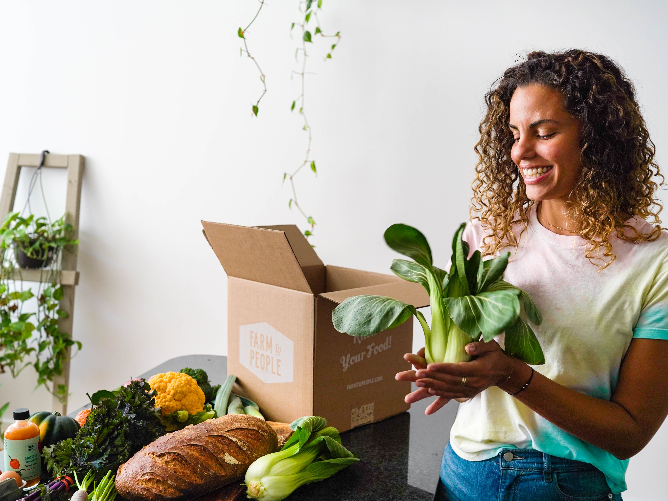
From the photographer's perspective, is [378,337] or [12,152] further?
[12,152]

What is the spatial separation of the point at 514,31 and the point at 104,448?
1927 millimetres

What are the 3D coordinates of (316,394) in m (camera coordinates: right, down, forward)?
(-0.04, 0.31, 1.15)

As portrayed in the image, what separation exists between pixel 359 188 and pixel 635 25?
118 centimetres

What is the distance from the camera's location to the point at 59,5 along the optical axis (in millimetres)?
2585

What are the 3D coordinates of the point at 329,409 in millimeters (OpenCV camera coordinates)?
(-9, 353, 1187)

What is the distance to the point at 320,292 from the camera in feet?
5.03

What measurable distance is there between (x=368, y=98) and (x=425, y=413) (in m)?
1.43

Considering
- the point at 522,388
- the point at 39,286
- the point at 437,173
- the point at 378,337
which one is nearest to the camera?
the point at 522,388

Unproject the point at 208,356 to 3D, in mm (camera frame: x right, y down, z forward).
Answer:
(-429, 363, 1839)

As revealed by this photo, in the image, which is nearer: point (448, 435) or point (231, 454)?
point (231, 454)

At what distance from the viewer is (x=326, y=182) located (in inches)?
91.9

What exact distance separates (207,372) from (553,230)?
43.9 inches

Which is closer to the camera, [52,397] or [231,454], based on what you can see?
[231,454]

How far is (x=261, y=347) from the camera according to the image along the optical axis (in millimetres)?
1264

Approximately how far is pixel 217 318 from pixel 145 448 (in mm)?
1610

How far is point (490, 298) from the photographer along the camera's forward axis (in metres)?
0.81

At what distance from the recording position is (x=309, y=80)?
2.30 metres

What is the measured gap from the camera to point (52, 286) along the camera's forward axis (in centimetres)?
266

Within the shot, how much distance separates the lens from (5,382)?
2916 millimetres

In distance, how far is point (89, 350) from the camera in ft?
9.10

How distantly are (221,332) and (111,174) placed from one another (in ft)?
3.07

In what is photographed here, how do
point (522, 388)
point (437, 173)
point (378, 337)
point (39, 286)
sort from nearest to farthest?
point (522, 388), point (378, 337), point (437, 173), point (39, 286)
